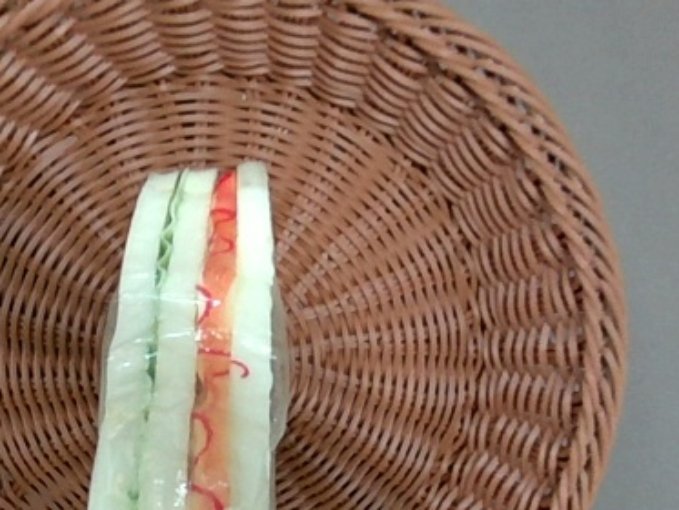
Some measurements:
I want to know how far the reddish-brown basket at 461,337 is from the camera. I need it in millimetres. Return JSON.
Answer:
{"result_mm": 296}
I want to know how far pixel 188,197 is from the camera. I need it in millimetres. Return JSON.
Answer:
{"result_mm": 241}
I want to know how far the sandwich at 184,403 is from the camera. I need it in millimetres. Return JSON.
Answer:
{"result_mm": 193}
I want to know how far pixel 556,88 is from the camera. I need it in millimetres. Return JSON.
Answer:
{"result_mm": 313}
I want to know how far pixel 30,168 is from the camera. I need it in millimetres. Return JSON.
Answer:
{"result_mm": 274}
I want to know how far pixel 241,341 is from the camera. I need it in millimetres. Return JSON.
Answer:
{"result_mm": 209}
